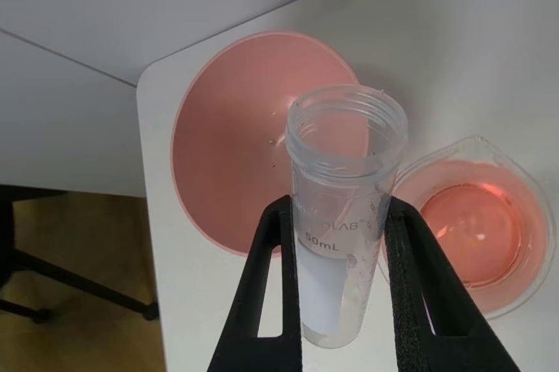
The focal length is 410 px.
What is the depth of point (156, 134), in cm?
40.8
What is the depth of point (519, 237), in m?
0.274
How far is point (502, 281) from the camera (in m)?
0.277
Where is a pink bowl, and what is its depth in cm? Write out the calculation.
Pixel: (275, 65)
Edges: (191, 219), (303, 35)
Apparent size = √((303 - 191)² + (219 - 35)²) = 215 px
Physical size ≈ 14.5 cm
Depth = focal length · physical size / apparent size = 410 · 14.5 / 215 = 27.7 cm
